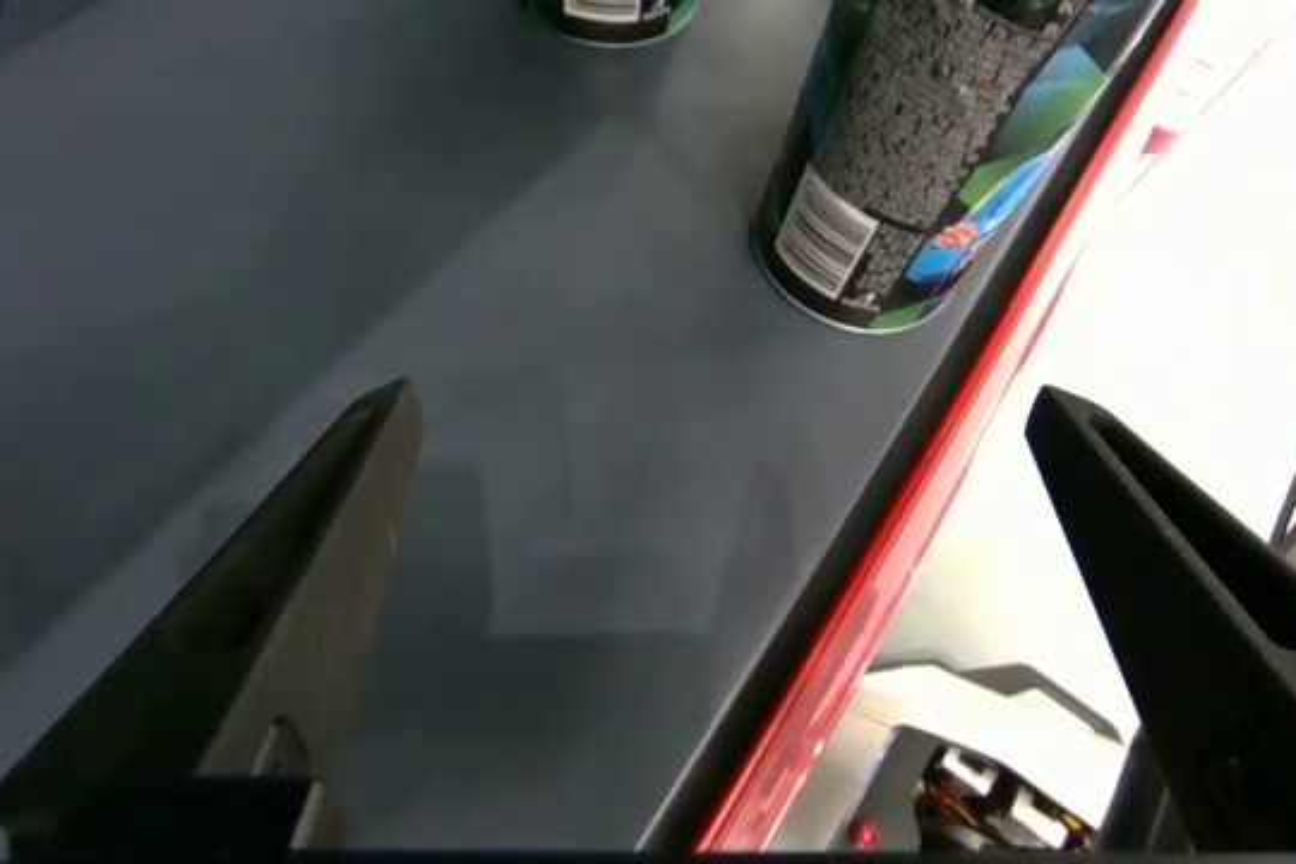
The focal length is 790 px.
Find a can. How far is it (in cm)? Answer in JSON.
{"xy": [951, 85], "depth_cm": 16.2}
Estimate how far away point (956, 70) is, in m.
0.16
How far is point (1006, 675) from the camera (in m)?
0.98
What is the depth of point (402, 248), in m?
0.23
